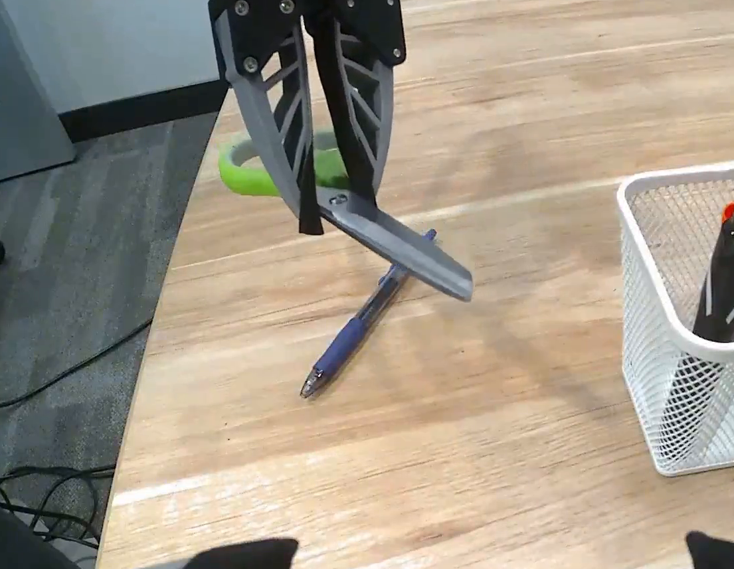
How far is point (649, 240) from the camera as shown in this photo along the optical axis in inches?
10.51

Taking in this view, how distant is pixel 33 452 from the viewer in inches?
51.25

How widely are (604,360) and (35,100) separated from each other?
6.750 feet

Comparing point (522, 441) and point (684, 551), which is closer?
point (684, 551)

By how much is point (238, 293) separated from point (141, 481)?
0.132m

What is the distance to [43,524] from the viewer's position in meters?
1.146

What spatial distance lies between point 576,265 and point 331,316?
150mm

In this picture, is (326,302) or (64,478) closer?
(326,302)

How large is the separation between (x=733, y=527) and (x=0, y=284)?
185.1cm

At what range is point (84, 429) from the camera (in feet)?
4.343

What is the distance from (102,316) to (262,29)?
1.455 metres

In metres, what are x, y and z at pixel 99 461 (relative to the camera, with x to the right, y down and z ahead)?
(-0.523, 0.330, 1.259)

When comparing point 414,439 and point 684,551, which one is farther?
point 414,439

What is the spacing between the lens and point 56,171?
209.1cm

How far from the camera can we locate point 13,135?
2031 mm

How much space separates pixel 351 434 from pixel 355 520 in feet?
0.157

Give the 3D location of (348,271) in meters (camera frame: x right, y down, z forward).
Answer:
(-0.013, -0.010, 0.411)

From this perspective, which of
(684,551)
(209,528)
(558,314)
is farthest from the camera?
(558,314)

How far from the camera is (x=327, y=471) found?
0.308 m

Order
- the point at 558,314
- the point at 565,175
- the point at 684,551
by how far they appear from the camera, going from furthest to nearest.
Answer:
the point at 565,175 → the point at 558,314 → the point at 684,551

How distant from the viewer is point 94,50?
201.7 centimetres

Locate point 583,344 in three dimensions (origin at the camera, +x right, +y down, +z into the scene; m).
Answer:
(0.115, 0.029, 0.336)

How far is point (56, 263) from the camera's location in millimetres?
1743
